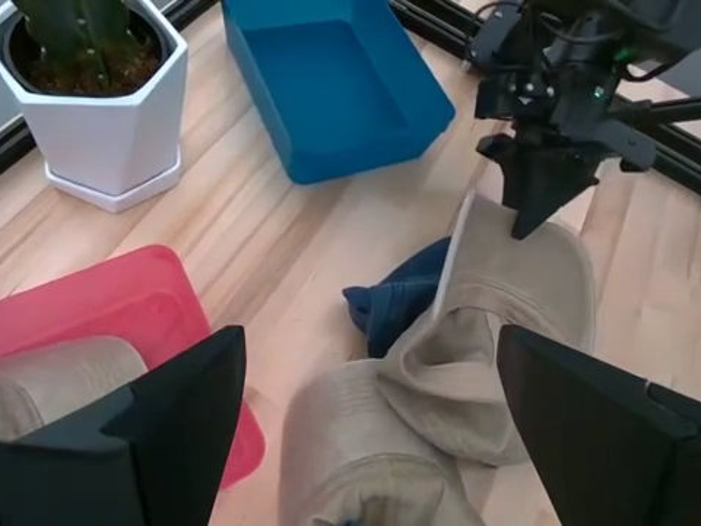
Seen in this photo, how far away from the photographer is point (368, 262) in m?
0.479

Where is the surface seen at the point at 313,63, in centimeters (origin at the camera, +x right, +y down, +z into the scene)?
(-4.7, -24.8, 58.9)

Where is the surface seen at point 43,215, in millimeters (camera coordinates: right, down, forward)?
(-282, -44, 420)

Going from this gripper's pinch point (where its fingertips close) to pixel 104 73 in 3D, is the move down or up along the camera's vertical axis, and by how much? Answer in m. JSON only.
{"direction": "up", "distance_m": 0.161}

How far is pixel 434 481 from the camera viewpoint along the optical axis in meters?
0.346

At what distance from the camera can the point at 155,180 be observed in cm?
43.8

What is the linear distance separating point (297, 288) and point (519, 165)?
0.766 feet

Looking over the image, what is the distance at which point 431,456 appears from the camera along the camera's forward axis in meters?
0.362

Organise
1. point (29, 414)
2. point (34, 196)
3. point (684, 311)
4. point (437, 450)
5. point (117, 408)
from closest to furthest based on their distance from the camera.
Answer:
1. point (117, 408)
2. point (29, 414)
3. point (437, 450)
4. point (34, 196)
5. point (684, 311)

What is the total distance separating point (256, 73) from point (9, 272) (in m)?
0.298

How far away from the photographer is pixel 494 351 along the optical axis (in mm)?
380

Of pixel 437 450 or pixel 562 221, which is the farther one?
pixel 562 221

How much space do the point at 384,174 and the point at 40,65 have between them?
13.12 inches

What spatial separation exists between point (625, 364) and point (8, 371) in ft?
1.823

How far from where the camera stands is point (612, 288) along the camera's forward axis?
536 millimetres

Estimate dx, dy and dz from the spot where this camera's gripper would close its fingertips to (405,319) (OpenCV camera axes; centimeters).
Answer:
(4.0, 2.7, 29.0)

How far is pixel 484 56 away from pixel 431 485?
537 millimetres

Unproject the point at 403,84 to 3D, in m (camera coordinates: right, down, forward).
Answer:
(0.063, -0.212, 0.563)

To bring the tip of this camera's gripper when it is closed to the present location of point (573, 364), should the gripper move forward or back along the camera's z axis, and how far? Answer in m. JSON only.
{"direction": "back", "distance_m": 0.026}

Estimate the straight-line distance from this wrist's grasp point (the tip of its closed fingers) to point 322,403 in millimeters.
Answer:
278

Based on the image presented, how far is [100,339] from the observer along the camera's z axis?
1.189ft

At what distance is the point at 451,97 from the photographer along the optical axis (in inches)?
24.11

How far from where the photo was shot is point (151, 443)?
6.1cm

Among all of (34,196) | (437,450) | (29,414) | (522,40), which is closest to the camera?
(29,414)

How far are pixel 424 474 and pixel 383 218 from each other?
10.14 inches

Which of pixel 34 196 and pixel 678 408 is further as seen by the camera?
pixel 34 196
